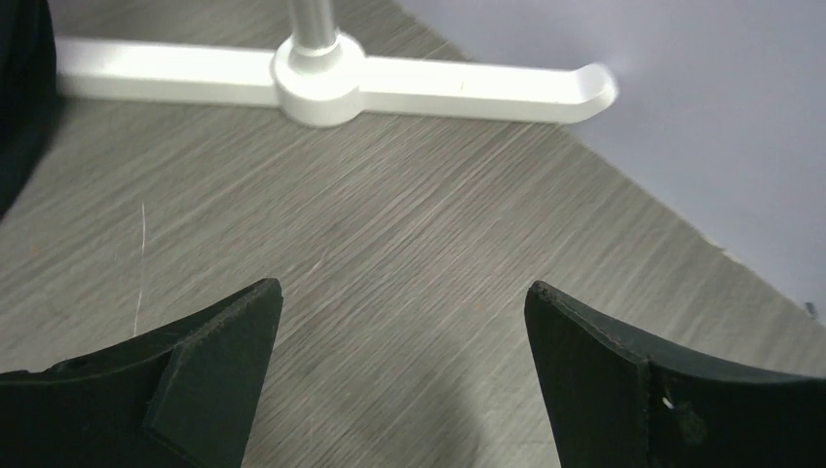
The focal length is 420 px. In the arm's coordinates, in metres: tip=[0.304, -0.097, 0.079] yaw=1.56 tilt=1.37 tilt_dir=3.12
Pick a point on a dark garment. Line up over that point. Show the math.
Dark garment: pixel (29, 101)
Where the gripper would land: (395, 341)
Gap right in the picture: about -0.197 m
Gap up in the picture: about 0.117 m
Picture right, in the arm's axes = (cos(yaw), sin(yaw)) = (cos(1.56), sin(1.56)) = (0.011, 1.000)
Picture up, in the arm's axes = (-sin(yaw), cos(yaw)) = (-1.000, 0.011)
Move = gap right * picture right + gap up * picture up = -0.197 * (0.011, 1.000) + 0.117 * (-1.000, 0.011) = (-0.119, -0.196) m
Goal = tip + move = (0.304, -0.097) + (-0.119, -0.196) = (0.185, -0.293) m
Distance to move = sqrt((-0.119)^2 + (-0.196)^2) = 0.229 m
Lined up already (within 0.02 m)? 0.229 >= 0.02, so no
